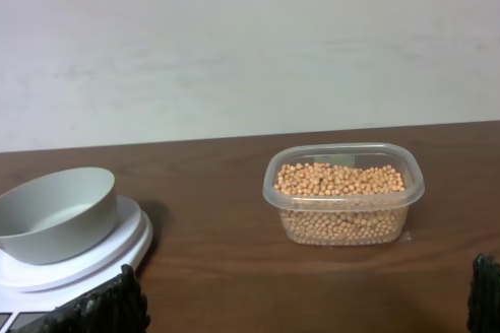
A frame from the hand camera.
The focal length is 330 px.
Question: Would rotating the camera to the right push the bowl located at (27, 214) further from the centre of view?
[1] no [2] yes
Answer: [2]

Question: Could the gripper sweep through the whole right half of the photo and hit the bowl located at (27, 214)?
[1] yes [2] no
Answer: [2]

